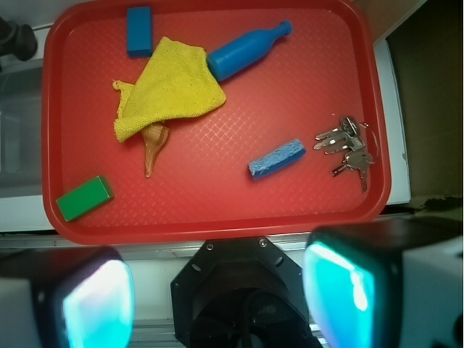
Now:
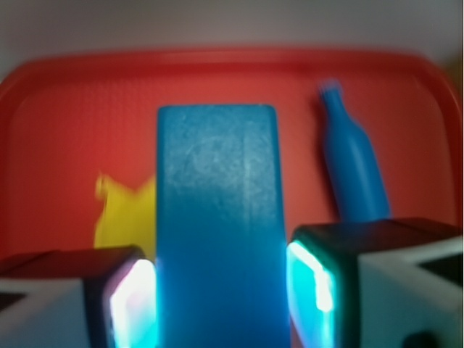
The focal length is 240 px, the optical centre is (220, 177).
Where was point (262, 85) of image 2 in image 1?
[237, 12]
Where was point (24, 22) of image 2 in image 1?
out of view
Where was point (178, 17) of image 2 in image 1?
out of view
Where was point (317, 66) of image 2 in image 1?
[274, 0]
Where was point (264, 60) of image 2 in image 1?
out of view
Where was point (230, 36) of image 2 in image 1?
out of view
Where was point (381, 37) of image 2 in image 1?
out of view
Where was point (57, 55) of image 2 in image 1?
out of view
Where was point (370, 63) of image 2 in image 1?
out of view
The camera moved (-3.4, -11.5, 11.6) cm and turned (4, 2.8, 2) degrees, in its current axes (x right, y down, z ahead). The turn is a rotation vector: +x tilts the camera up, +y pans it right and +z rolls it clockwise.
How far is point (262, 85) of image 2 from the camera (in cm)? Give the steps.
Match in image 1: (237, 12)
Lens distortion: too large to triangulate
Depth ≈ 19.2 cm
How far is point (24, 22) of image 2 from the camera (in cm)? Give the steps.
Match in image 1: out of view, so can't triangulate
Depth ≈ 18.5 cm
